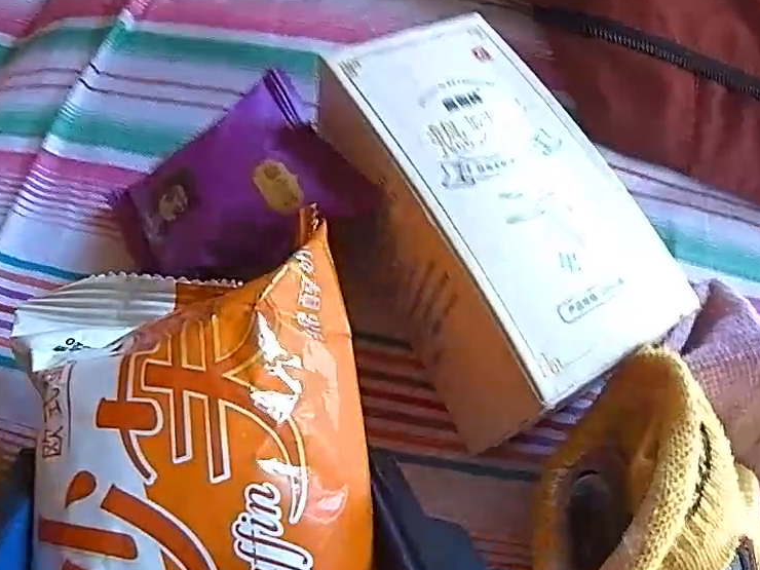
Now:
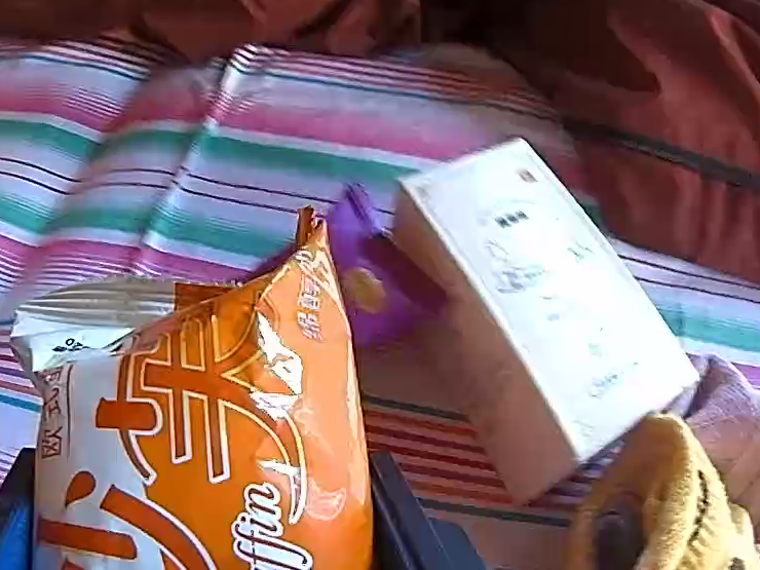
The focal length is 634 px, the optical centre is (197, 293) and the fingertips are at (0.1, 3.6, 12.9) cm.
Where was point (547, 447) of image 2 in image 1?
[509, 383]
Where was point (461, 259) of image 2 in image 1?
[397, 147]
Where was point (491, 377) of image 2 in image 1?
[436, 294]
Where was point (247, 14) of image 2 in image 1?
out of view
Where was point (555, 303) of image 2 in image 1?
[517, 203]
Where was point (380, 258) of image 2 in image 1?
[301, 152]
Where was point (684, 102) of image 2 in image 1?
out of view
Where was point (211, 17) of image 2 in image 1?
out of view
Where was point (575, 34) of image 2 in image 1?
out of view
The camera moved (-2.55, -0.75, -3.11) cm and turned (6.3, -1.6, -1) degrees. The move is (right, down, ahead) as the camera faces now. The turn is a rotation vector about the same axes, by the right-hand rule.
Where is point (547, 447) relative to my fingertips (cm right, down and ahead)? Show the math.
In image 1: (509, 383)
Lens distortion: too large to triangulate
Depth by eye ≈ 14.7 cm
Right of the camera ≈ 9.4 cm
Down from the camera ≈ 4.1 cm
From the fingertips = (right, down, depth) - fingertips = (9.4, 4.1, 14.7) - (0.1, 3.6, 12.9) = (9.3, 0.5, 1.8) cm
Between the fingers? no
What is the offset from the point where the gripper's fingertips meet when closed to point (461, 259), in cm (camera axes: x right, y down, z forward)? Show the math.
In image 1: (397, 147)
Lens distortion: too large to triangulate
Depth by eye ≈ 16.8 cm
Right of the camera ≈ 7.5 cm
Down from the camera ≈ -1.0 cm
From the fingertips = (right, down, depth) - fingertips = (7.5, -1.0, 16.8) - (0.1, 3.6, 12.9) = (7.4, -4.6, 3.9) cm
Between the fingers? no
